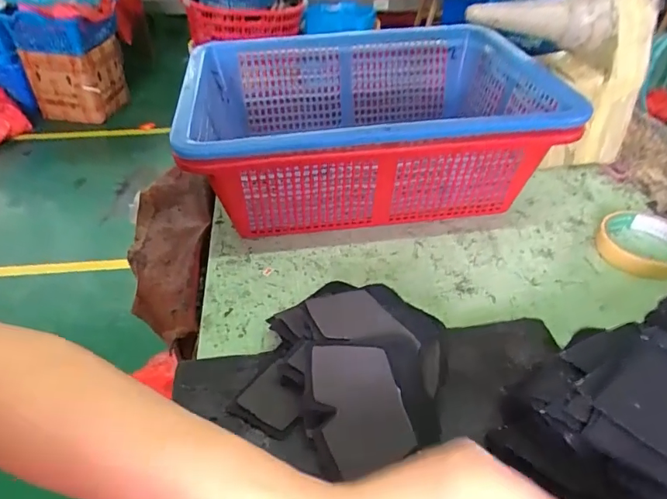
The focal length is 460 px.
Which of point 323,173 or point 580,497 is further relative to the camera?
point 323,173

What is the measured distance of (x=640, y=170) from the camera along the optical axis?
0.589 metres

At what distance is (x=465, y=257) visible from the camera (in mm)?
485

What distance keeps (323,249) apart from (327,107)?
26.9cm

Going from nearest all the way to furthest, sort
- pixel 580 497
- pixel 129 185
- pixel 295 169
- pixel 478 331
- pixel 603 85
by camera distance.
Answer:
pixel 580 497, pixel 478 331, pixel 295 169, pixel 603 85, pixel 129 185

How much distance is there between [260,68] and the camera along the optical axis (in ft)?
2.185

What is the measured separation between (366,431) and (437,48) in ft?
1.802

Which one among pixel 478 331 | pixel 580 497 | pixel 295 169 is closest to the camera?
pixel 580 497

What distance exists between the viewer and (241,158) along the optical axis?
394 millimetres

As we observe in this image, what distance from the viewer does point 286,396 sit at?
329 millimetres

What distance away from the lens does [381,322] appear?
341 mm

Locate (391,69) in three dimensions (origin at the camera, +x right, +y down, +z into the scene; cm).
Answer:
(8.3, -25.8, 66.0)

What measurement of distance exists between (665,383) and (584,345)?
0.163 feet

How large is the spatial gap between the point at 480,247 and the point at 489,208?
59 mm

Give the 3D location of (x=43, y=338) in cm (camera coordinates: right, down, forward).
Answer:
(-16.4, 5.0, 26.1)

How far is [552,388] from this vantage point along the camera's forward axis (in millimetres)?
283

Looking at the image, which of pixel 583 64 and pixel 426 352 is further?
pixel 583 64

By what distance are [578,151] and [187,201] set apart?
52.2 cm

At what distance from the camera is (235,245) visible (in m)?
0.506

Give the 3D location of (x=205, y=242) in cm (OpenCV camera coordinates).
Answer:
(-14.4, -0.8, 51.9)

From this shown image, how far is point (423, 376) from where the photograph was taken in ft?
1.037

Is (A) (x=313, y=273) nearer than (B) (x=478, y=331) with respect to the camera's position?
No

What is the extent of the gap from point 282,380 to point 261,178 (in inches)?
7.68
